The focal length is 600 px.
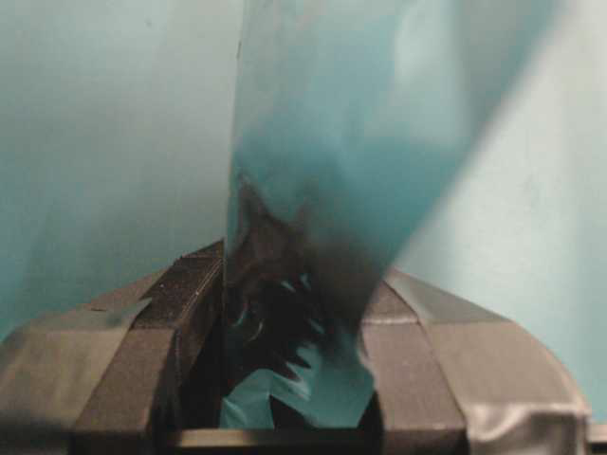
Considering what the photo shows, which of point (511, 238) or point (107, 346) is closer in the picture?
point (107, 346)

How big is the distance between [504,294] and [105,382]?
14.2cm

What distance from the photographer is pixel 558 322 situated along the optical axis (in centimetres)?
18.6

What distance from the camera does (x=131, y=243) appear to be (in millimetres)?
169

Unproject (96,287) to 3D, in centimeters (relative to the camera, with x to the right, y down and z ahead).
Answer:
(-5.3, 1.7, 16.3)

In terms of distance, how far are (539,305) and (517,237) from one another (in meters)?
0.023

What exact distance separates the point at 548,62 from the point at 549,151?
0.042 metres

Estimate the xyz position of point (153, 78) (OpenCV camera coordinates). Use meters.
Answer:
(-0.045, -0.047, 0.196)

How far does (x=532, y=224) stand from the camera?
19.9 centimetres

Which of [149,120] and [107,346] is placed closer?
[107,346]

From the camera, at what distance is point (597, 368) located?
7.15 inches

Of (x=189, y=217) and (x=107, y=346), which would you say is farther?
(x=189, y=217)

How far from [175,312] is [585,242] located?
0.158m

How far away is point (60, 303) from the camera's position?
6.29 inches

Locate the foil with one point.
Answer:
(332, 141)

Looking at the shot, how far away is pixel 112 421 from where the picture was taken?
6.9 centimetres

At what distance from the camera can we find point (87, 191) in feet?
0.571

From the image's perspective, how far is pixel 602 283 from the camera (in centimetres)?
19.5
